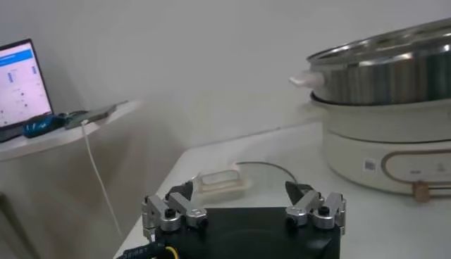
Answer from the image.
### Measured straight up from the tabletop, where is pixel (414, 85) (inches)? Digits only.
7

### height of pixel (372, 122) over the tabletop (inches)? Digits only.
5

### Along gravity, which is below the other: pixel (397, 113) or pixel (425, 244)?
pixel (425, 244)

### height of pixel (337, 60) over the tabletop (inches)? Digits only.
8

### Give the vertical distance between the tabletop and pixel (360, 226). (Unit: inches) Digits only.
0

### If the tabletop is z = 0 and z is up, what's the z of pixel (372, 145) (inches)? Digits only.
3

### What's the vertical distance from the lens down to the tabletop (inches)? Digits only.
10

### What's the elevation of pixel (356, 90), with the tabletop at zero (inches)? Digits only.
7

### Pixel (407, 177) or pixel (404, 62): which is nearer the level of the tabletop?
pixel (407, 177)

